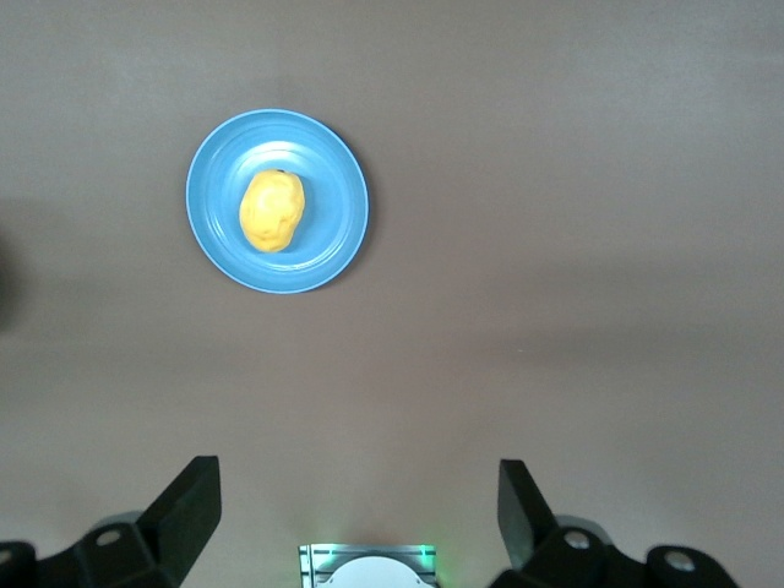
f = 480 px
The left-right offset of the plate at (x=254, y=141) with respect to the end effector is 5.5 inches left.
In tool coordinates, the vertical delta from the gripper's pointing axis to the plate is 7.4 inches up.
Along where the gripper points, the separation between its tips and the plate is 15.0 inches.
